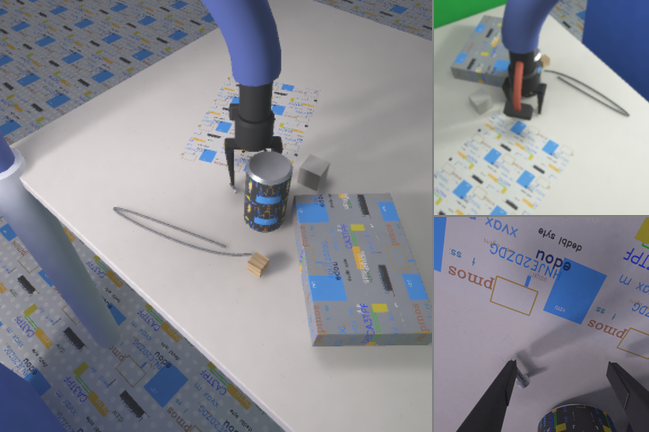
The spot at pixel (548, 258) vs the spot at pixel (506, 418), which is nearer the lens? -> spot at pixel (548, 258)
Given the bolt at pixel (521, 378) and the spot at pixel (457, 273), return the one closer to the camera. -> spot at pixel (457, 273)
Distance, the bolt at pixel (521, 378) to the spot at pixel (592, 351) (mm)? No need to be exact. -> 54
Work out how far the spot at pixel (606, 386) is from the camera's viewpoint. Give it in mm. No need to be exact. -> 119
how far the spot at pixel (548, 258) from the spot at pixel (606, 386)
Give it in mm. No need to be exact. -> 102
